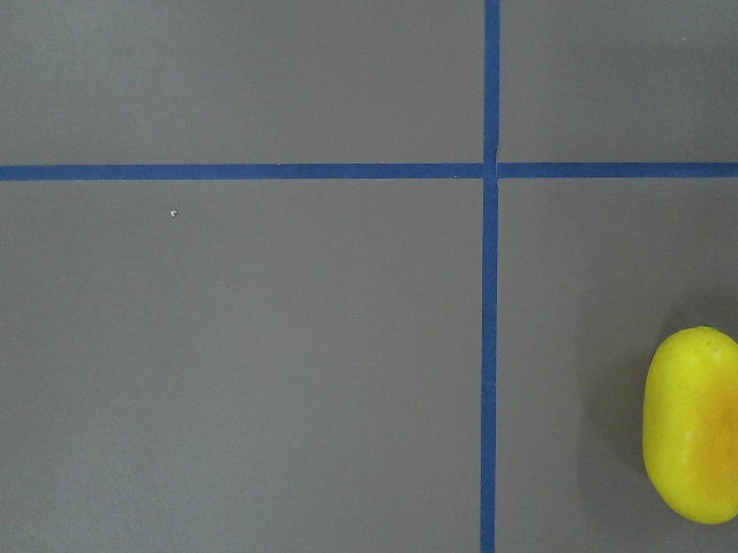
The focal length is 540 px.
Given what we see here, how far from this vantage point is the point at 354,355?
1.178 feet

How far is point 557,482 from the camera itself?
14.22 inches

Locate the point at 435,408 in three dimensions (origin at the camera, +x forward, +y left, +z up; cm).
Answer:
(36.0, -4.5, -8.7)

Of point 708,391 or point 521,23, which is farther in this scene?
point 521,23

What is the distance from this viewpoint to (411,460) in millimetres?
363

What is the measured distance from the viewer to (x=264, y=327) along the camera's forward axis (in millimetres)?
359

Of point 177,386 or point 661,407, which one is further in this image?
point 177,386

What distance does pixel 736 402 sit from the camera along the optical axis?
299mm

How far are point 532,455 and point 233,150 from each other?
11.22 inches

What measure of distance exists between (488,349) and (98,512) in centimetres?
29.1

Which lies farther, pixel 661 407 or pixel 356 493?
pixel 356 493

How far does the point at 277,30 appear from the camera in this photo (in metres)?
0.347

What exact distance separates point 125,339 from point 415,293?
199 mm

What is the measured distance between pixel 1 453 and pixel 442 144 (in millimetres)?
368

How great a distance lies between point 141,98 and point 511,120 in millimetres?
243

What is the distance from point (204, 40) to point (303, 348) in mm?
212

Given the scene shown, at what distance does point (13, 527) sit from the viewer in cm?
37.2

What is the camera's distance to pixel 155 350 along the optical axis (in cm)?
36.2

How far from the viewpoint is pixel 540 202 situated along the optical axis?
0.350m

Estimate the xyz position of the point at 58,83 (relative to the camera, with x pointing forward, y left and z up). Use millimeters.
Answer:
(353, 206, 129)

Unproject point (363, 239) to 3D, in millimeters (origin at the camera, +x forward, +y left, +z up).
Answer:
(354, 3, 26)
